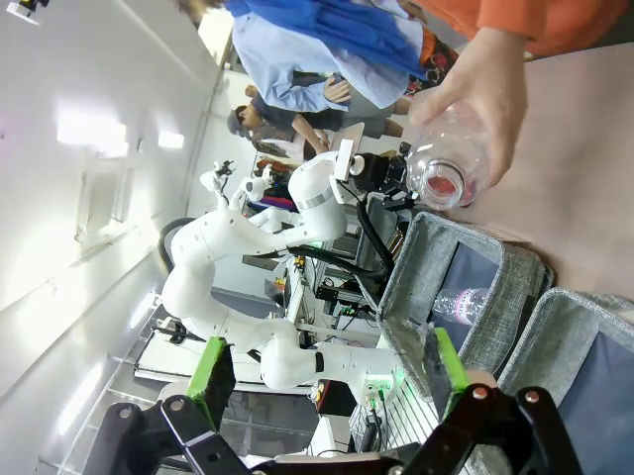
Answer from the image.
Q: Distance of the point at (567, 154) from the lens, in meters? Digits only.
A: 0.392
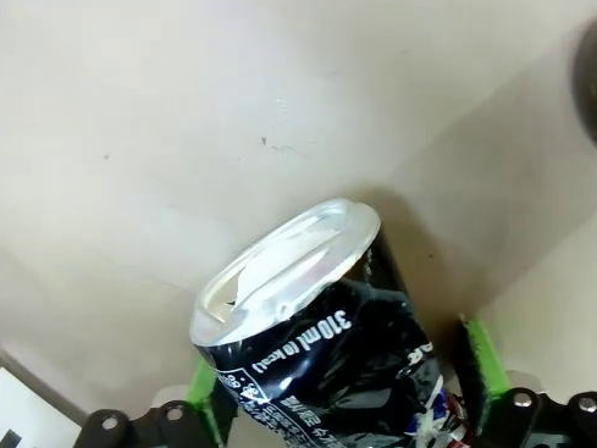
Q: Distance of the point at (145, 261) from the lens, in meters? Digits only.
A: 0.146
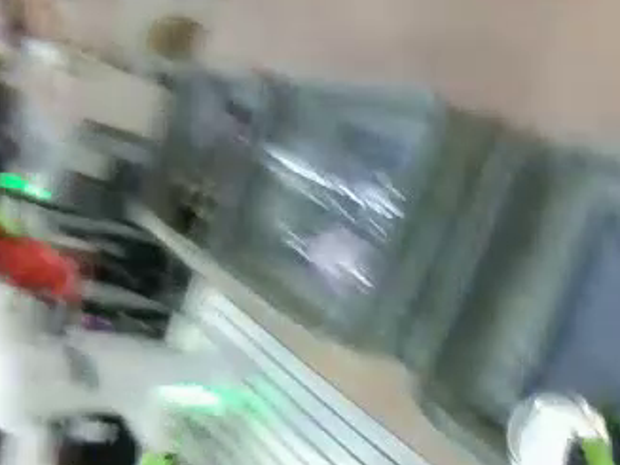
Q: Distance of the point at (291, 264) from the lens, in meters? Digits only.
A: 0.759
